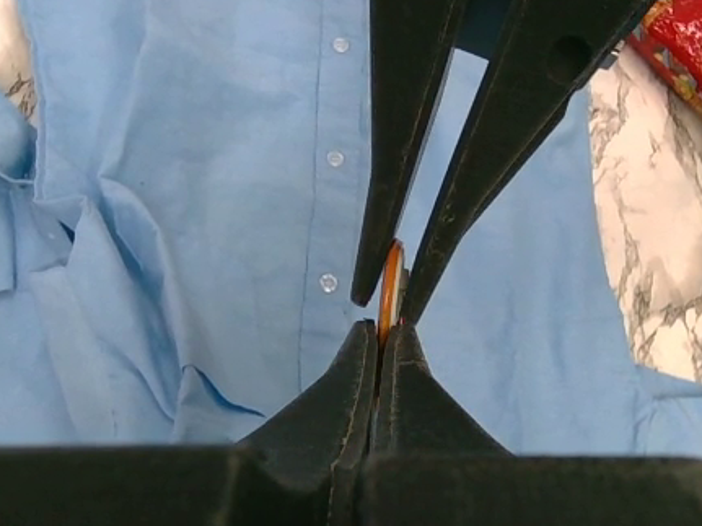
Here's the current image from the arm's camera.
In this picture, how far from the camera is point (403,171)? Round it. Approximately 14cm.
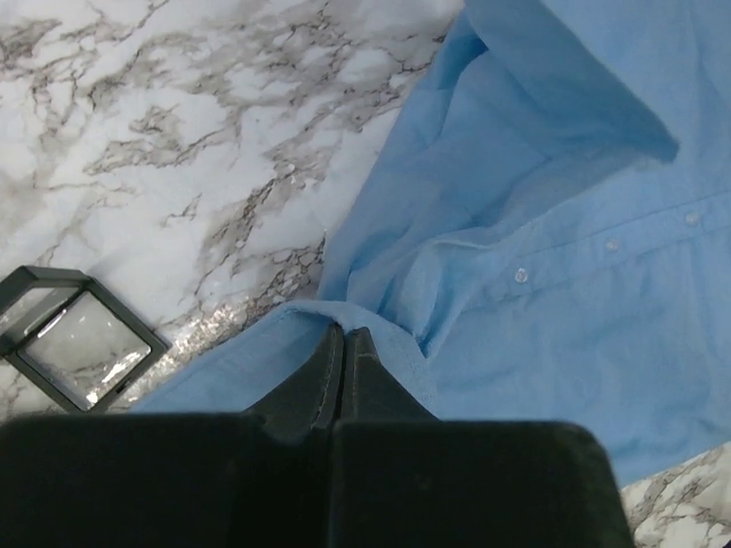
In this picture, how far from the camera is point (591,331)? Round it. Approximately 35cm.
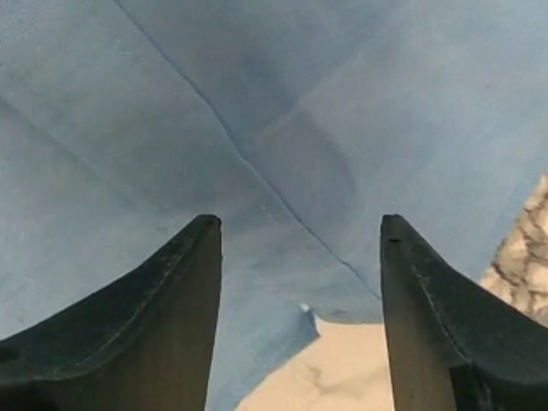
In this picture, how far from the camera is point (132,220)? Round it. Approximately 17cm.
